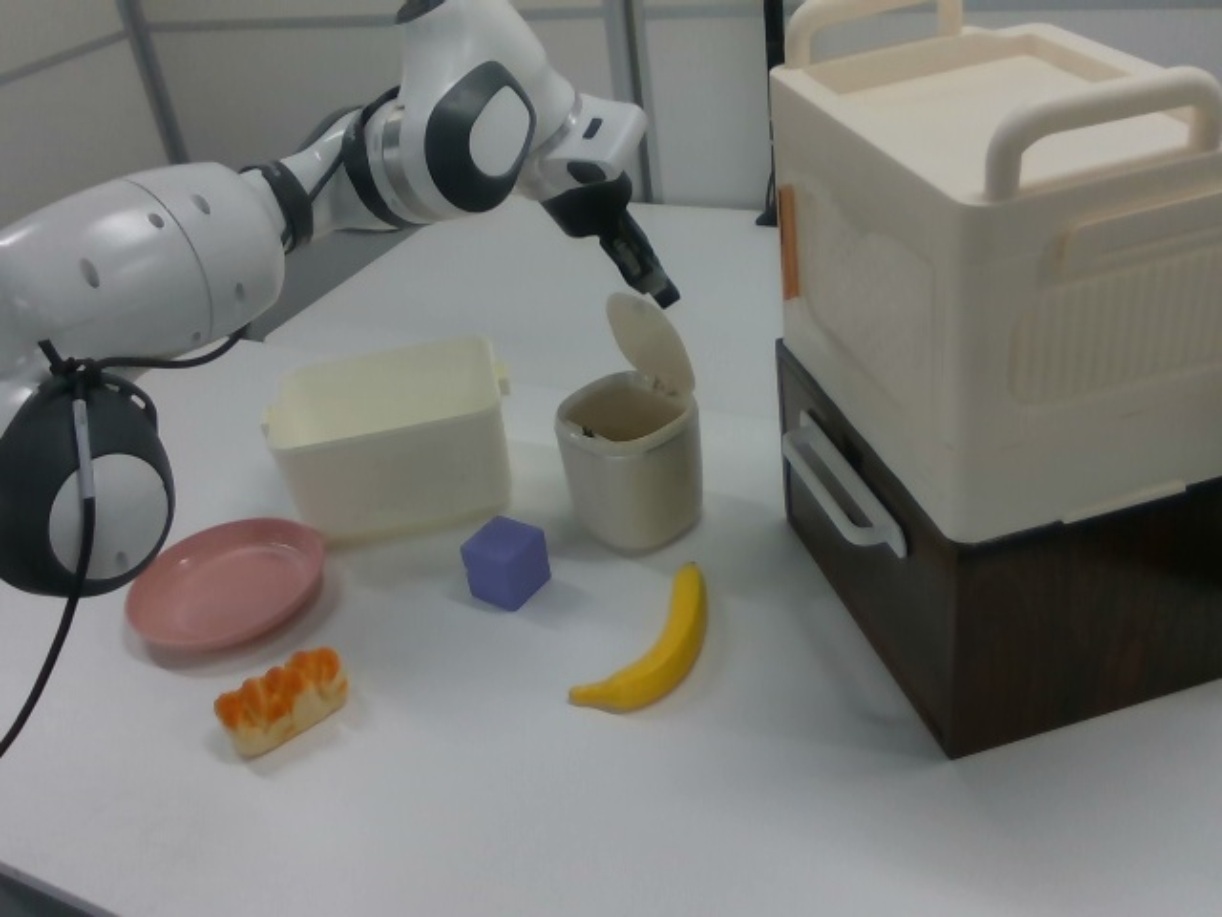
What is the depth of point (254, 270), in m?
0.701
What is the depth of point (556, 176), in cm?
93.6
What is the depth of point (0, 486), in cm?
57.7
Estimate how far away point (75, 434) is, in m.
0.593
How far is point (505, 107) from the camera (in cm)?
85.3
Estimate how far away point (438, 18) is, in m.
0.842
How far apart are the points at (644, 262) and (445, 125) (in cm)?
23.4
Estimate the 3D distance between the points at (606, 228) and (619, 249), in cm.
2.4
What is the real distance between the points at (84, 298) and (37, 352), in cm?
3.8
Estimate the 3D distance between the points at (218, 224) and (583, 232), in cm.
38.0
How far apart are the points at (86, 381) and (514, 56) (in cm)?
42.5
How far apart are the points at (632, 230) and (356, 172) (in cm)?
25.5
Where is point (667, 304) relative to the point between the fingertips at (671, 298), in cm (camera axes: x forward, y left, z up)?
-1.2, 0.4, -0.7
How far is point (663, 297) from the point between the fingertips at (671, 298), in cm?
2.2
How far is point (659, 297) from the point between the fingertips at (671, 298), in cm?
2.5
